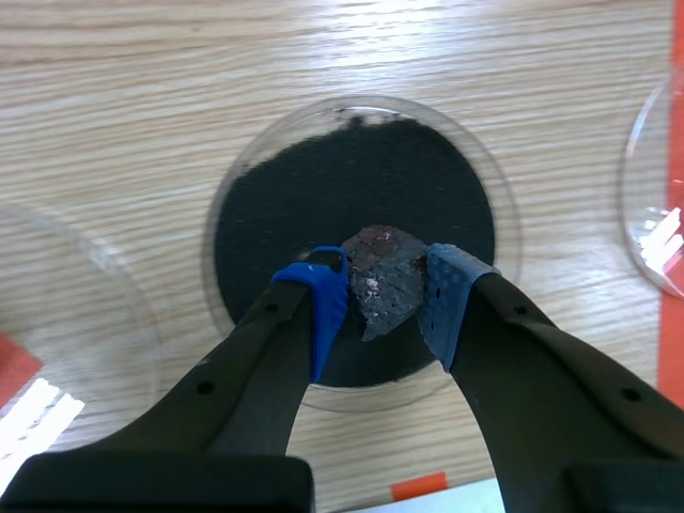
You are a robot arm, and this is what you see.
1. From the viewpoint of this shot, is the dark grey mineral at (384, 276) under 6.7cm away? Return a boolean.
false
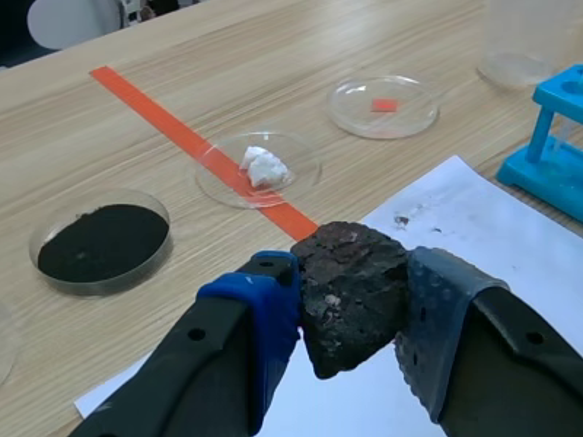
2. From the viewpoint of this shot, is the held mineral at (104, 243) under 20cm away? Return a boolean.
false
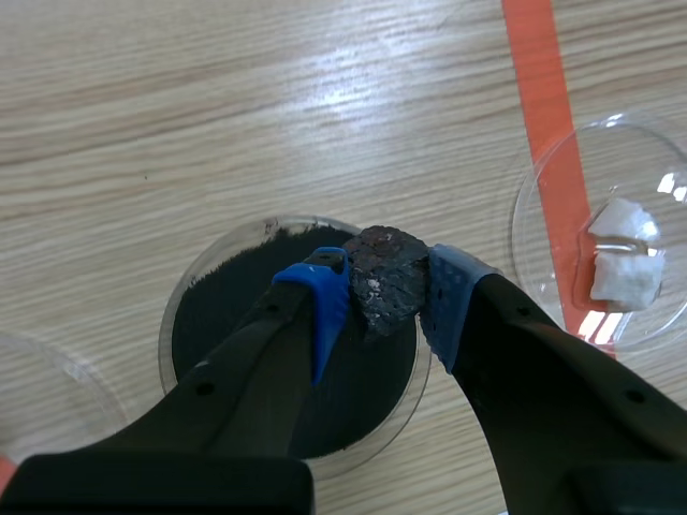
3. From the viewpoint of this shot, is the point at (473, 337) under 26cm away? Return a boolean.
true
